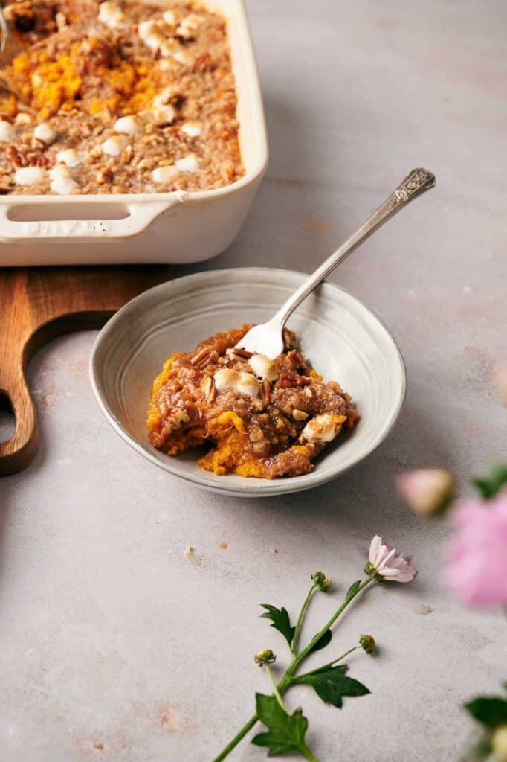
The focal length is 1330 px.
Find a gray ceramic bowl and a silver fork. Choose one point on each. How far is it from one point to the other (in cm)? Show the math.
Gray ceramic bowl: at (231, 306), depth: about 74.3 cm
Silver fork: at (380, 216), depth: about 73.2 cm
Gap in the image plane: about 9.6 cm
Depth gap = 74.3 - 73.2 = 1.1 cm
Total distance = sqrt(gap in the image plane^2 + depth gap^2) = sqrt(9.6^2 + 1.1^2) = 9.7 cm
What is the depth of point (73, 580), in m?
0.65
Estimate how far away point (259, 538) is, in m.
0.67
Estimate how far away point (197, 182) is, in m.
0.77
